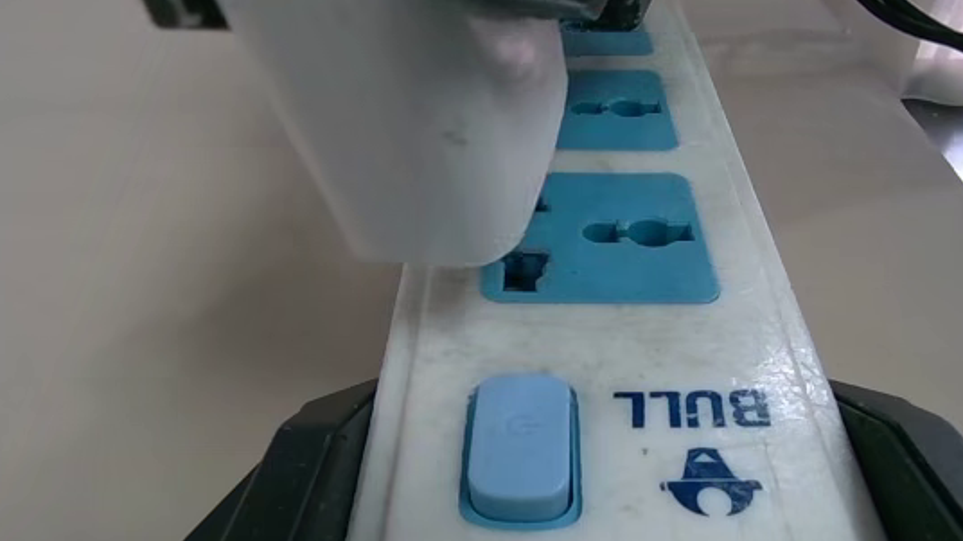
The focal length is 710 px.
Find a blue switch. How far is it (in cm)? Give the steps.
Pixel: (520, 470)
Edge pixels: (466, 452), (575, 452)
Size in pixels = 575 - 466 = 109 px
True size: about 1.2 cm
Distance from the camera = focal length * true size / size in pixels = 710 * 1.2 / 109 = 7.8 cm
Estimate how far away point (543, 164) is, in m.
0.088
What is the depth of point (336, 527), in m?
0.073
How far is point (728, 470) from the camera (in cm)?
7.8
